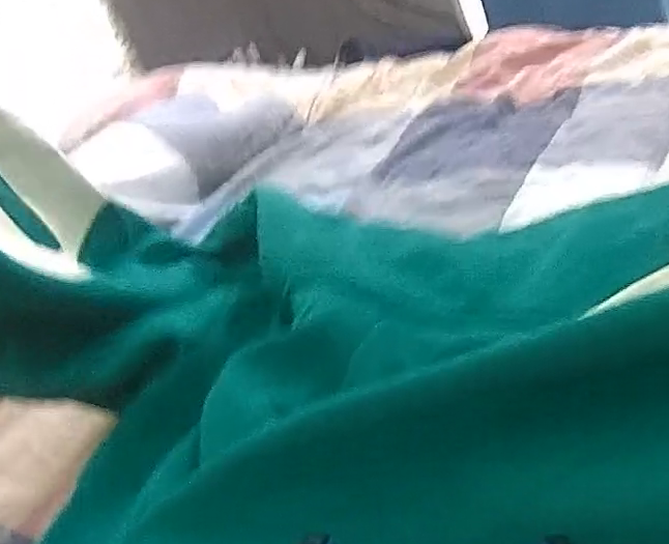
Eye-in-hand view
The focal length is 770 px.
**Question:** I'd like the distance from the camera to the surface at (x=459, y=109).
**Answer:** 795 mm.

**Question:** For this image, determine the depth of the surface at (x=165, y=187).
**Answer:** 795 mm.

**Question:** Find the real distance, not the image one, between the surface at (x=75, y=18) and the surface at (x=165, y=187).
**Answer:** 674 mm.

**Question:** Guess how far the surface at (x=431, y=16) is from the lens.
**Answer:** 1597 mm.

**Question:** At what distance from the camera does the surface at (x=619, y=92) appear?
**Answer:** 660 mm.

